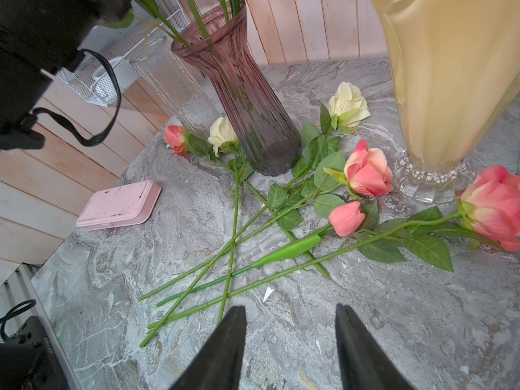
fingertip-to-large rose lateral offset = Right: 19.0 cm
fingertips → the bud = 19.0 cm
fingertips to the large rose along approach axis = 11.3 cm
